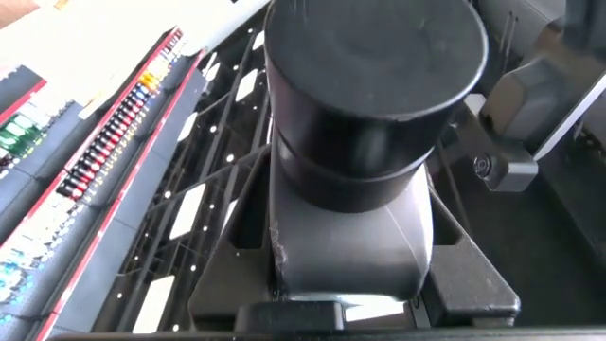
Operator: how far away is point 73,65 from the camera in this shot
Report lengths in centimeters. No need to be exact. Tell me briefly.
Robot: 76 centimeters from the camera.
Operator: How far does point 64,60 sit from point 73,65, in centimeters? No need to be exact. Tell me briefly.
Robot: 2 centimeters or so.
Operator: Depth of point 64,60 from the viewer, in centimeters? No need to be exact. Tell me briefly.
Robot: Estimated at 76 centimeters.
